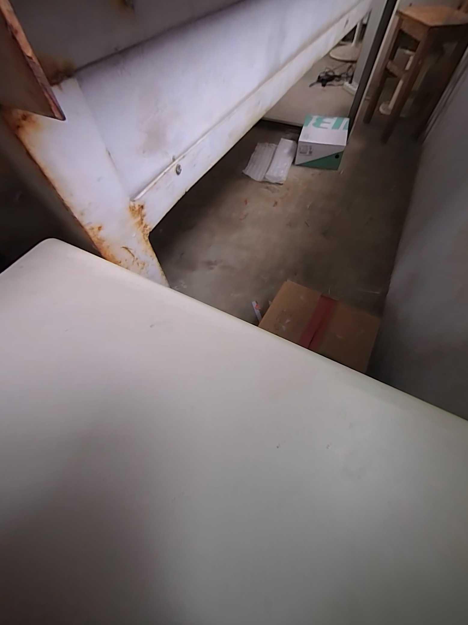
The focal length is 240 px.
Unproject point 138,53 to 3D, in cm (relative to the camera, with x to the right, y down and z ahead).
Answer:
(-6.7, -18.0, 16.7)

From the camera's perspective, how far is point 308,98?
197.0 centimetres

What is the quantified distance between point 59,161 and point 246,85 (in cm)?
26.3

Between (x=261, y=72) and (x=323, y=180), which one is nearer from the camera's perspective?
(x=261, y=72)

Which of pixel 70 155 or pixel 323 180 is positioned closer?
pixel 70 155

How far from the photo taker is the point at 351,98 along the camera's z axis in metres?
1.851

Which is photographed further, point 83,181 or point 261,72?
point 261,72

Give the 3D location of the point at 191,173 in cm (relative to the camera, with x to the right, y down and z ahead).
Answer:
(-4.7, -15.2, 26.2)

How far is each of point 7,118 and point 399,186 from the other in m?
1.469

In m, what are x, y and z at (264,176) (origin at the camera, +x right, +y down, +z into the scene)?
(0.158, -0.701, 1.231)

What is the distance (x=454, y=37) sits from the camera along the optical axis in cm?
103.2

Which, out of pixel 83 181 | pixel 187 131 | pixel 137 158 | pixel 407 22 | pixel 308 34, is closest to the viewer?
pixel 83 181

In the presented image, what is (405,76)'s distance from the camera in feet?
3.940

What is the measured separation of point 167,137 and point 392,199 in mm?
1277

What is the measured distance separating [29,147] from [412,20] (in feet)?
6.393

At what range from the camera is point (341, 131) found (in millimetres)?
1309

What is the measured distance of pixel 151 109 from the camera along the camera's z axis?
0.638 feet

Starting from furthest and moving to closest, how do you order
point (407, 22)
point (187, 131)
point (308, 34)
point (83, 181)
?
point (407, 22) > point (308, 34) > point (187, 131) > point (83, 181)

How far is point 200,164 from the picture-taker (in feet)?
0.882

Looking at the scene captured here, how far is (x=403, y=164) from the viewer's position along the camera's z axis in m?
1.244

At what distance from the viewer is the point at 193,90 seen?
0.223 m

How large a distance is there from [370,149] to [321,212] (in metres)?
0.727

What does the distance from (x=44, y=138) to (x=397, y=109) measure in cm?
191.1
